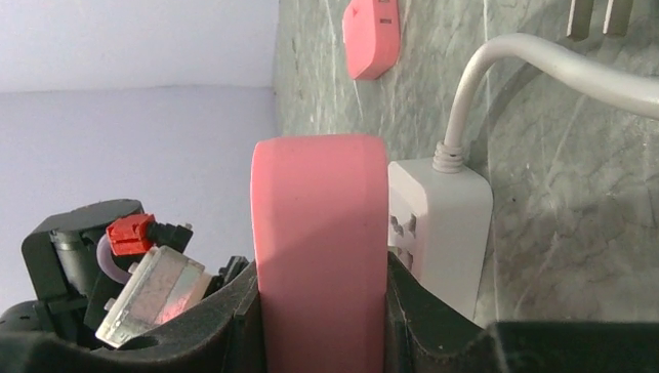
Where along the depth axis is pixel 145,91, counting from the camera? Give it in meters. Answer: approx. 0.914 m
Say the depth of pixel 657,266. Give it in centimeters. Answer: approx. 11.3 cm
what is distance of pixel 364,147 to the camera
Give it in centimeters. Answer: approx. 9.9 cm
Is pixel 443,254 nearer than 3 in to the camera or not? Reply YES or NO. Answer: NO
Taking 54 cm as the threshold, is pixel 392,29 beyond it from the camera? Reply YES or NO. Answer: NO
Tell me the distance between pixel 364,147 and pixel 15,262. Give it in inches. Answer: approx. 33.8 in
